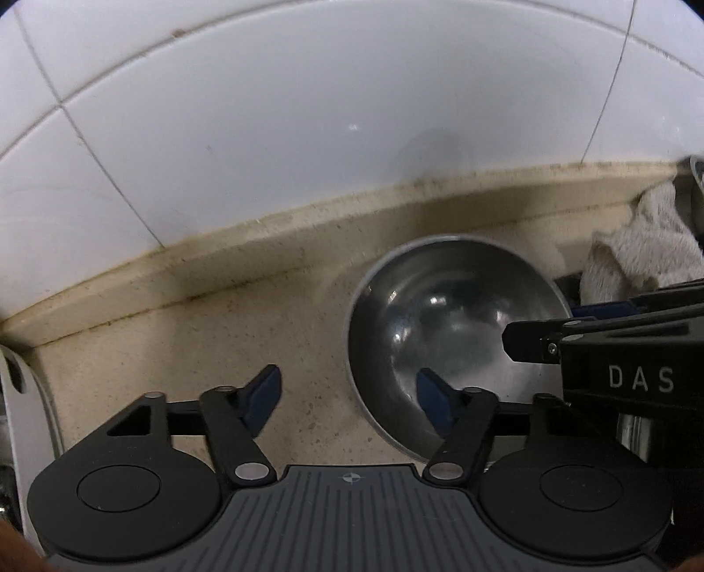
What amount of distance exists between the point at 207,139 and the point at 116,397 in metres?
0.20

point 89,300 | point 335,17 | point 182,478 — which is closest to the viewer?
point 182,478

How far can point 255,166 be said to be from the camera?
16.8 cm

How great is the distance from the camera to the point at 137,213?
0.554ft

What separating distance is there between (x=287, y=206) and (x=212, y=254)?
0.188 feet

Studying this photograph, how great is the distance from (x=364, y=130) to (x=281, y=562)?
0.597 ft

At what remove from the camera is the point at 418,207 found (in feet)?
0.67

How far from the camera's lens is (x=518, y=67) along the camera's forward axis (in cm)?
13.3

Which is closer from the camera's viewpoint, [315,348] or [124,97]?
[124,97]

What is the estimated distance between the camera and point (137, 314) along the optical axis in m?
0.23

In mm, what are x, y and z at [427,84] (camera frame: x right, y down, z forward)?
(41, -111, 142)

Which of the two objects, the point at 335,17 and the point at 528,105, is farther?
the point at 528,105

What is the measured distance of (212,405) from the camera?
0.296ft

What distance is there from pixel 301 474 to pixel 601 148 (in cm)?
30.3

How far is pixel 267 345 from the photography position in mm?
206

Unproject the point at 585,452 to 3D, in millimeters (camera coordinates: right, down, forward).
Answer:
(56, 37, 56)

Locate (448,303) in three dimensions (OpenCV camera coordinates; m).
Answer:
(0.053, 0.003, 0.172)

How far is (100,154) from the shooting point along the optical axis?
0.13m

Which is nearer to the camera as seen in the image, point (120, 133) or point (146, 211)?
point (120, 133)

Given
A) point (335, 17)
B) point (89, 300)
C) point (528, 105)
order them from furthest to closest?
point (89, 300)
point (528, 105)
point (335, 17)

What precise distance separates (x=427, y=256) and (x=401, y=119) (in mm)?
77

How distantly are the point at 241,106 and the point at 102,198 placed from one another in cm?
10.2

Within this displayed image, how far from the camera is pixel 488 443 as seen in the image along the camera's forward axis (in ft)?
0.24
